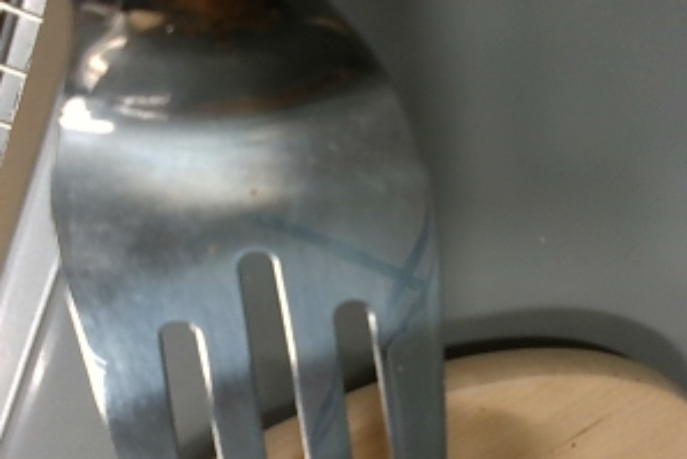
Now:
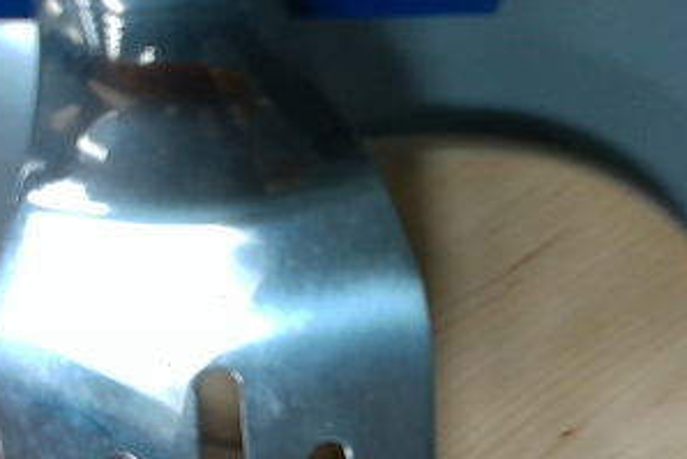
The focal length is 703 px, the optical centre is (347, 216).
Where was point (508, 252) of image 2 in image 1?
[571, 429]
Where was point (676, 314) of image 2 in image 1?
[678, 450]
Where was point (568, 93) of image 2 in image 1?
[608, 297]
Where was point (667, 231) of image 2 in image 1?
[676, 406]
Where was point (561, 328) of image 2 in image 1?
out of view
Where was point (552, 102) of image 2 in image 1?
[596, 303]
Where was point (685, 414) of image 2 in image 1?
out of view
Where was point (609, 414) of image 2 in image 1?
out of view
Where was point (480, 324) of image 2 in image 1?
out of view
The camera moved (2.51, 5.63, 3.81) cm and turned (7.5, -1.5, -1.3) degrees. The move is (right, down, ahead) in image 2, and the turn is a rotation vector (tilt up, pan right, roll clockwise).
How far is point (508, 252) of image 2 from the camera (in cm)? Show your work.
In image 1: (571, 429)
Lens distortion: small
Corrected for the turn = (571, 429) rotated by (-7.5, 1.5, 1.3) degrees = (597, 542)
Disparity in y = 542 - 252 = 290 px
Pixels from centre = 542 - 216 = 326 px
Depth = (focal length · move down - pixels from centre · move ahead) / disparity = (703 · 5.63 - 326 · 3.81) / 290 = (3957.89 - 1242.06) / 290 = 2715.83 / 290 = 9.4 cm
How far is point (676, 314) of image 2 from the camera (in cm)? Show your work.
In image 1: (678, 450)
Lens distortion: small
Corrected for the turn = (678, 450) rotated by (-7.5, 1.5, 1.3) degrees = (713, 570)
Disparity in y = 570 - 314 = 256 px
Pixels from centre = 570 - 216 = 354 px
Depth = (focal length · move down - pixels from centre · move ahead) / disparity = (703 · 5.63 - 354 · 3.81) / 256 = (3957.89 - 1348.74) / 256 = 2609.15 / 256 = 10.2 cm
